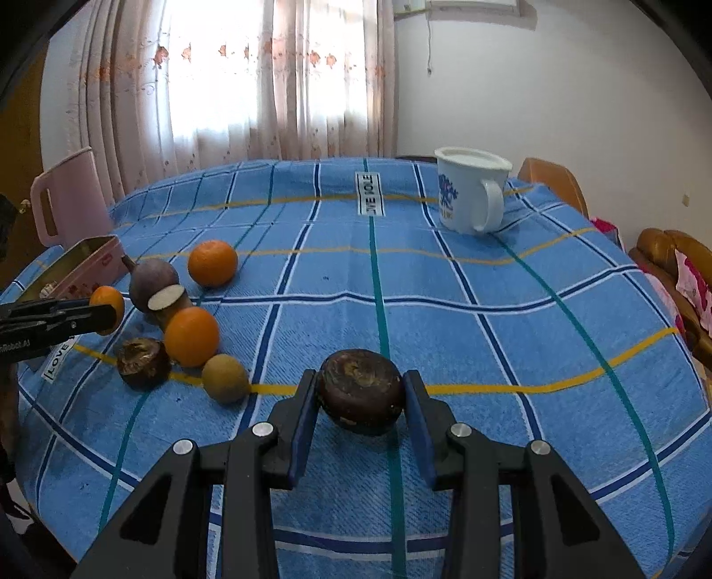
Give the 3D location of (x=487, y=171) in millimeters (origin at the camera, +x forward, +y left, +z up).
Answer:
(251, -141, 149)

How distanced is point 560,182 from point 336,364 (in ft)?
4.461

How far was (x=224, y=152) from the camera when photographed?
3.573 feet

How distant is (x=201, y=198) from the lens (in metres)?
0.401

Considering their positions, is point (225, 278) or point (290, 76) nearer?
point (225, 278)

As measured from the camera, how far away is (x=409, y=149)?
7.294 ft

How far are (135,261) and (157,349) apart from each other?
227 mm

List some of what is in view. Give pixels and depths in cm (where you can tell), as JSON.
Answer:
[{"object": "dark brown round fruit", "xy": [362, 390], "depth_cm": 10.3}, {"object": "pink jug", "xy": [67, 201]}]

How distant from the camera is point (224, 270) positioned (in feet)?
0.706

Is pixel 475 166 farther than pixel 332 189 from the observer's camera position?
No

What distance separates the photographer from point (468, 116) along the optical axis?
1.768m

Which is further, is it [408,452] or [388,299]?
[388,299]

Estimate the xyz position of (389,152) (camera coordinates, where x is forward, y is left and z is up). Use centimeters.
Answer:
(214.8, -27.1, 137.0)

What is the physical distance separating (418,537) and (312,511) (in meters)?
0.046

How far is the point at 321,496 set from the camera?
0.096m

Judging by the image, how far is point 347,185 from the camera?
380mm

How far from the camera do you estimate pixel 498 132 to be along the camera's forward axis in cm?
171.1

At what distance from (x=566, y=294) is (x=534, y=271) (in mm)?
48
